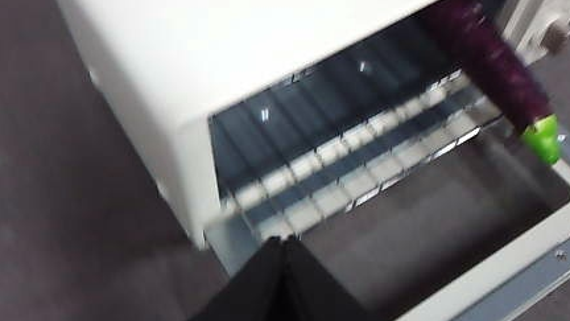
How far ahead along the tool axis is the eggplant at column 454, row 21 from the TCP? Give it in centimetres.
33.8 cm
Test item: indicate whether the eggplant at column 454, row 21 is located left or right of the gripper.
right
